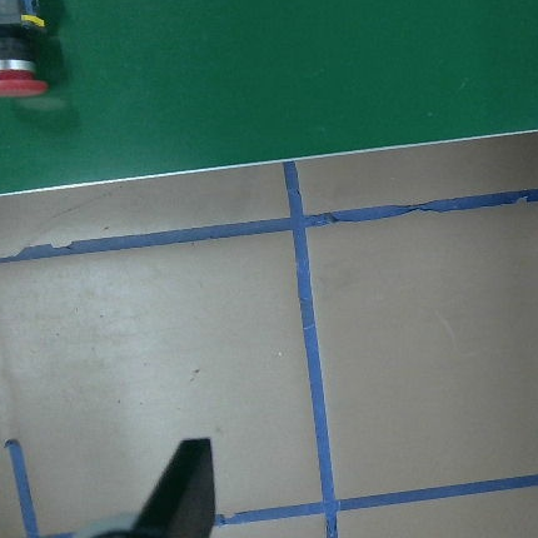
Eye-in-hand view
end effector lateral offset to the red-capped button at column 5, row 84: left 216 mm
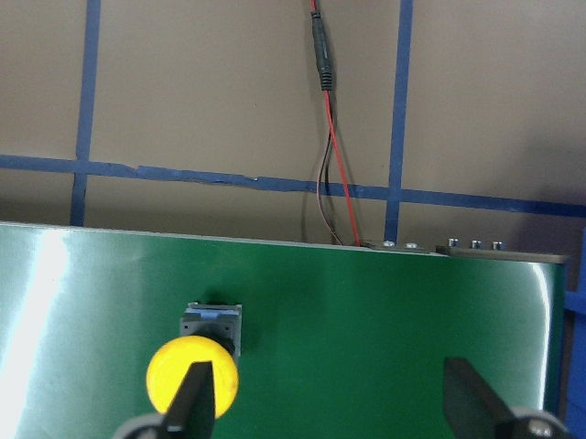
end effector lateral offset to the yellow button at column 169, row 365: left 71 mm
